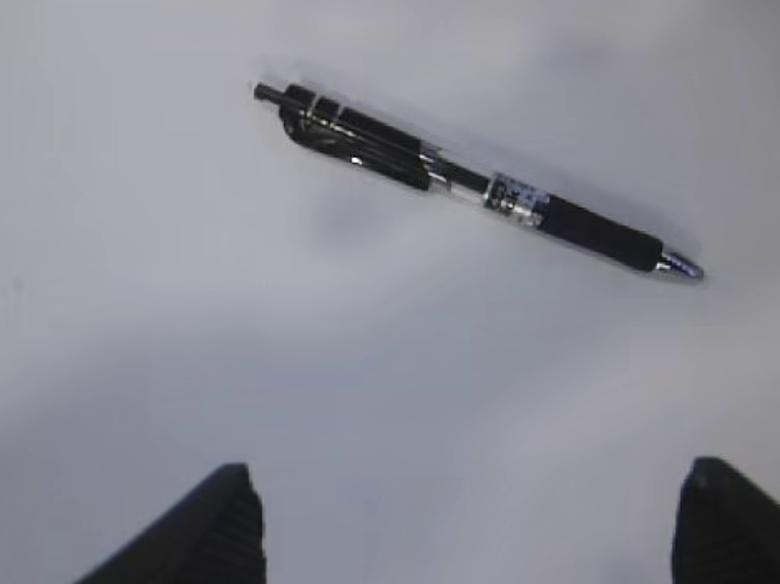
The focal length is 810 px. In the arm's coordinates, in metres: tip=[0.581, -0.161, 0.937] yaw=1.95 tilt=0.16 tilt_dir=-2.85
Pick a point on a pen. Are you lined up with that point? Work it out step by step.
Pen: at (478, 191)
Going straight down, the gripper lands at: (450, 273)
Offset right in the image ≈ 0.009 m
Offset up in the image ≈ 0.027 m
Image right, in the arm's axes = (cos(yaw), sin(yaw)) = (cos(1.95), sin(1.95)) = (-0.370, 0.929)
Image up, in the arm's axes = (-sin(yaw), cos(yaw)) = (-0.929, -0.370)
Move = offset right × image right + offset up × image up = 0.009 × (-0.370, 0.929) + 0.027 × (-0.929, -0.370) = (-0.028, -0.002) m
Target = tip + move = (0.581, -0.161) + (-0.028, -0.002) = (0.553, -0.163) m
Distance to move = √((-0.028)² + (-0.002)²) = 0.028 m
Lined up (within 0.02 m)? 0.028 ≥ 0.02, so no
